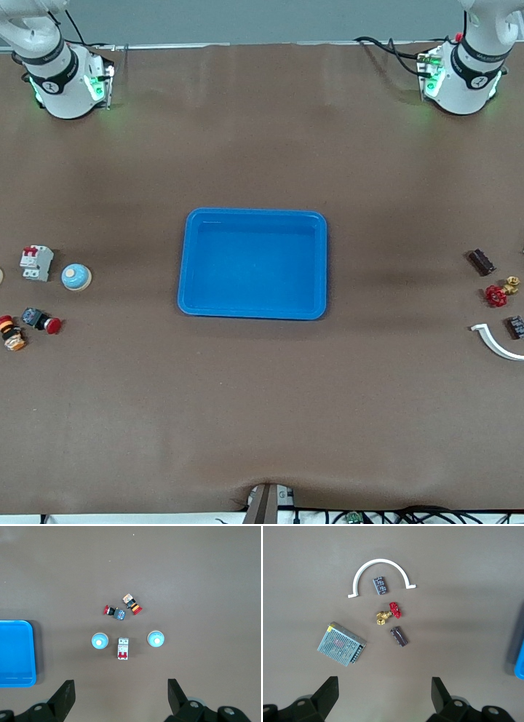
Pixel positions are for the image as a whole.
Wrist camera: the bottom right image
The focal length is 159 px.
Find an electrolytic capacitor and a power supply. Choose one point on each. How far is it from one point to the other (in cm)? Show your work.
Electrolytic capacitor: at (398, 636), depth ≈ 49.1 cm
Power supply: at (341, 643), depth ≈ 49.8 cm
Difference in the image plane ≈ 18.0 cm
Depth difference = 49.8 − 49.1 = 0.7 cm
Straight-line distance = √(difference in the image plane² + depth difference²) = √(18.0² + 0.7²) = 18.0 cm
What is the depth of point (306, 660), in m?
0.569
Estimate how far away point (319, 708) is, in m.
0.114
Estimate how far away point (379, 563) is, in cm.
45.5
